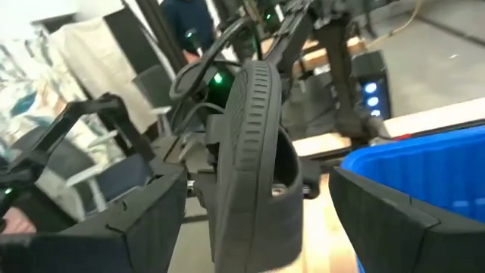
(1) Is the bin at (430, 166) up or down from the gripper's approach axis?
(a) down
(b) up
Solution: a
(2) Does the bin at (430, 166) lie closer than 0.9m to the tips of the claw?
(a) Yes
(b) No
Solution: a
